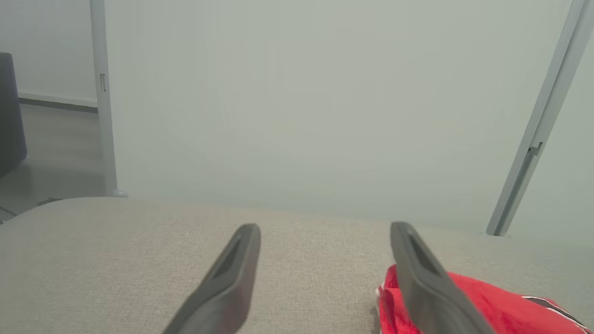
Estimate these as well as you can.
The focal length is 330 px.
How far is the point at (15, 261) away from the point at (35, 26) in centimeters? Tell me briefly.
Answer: Approximately 281.1cm.
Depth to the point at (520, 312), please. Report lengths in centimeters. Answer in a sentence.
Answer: The depth is 23.4cm.
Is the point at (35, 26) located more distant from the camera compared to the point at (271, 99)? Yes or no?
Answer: yes
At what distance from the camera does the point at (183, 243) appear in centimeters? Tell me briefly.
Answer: Around 38.3cm.
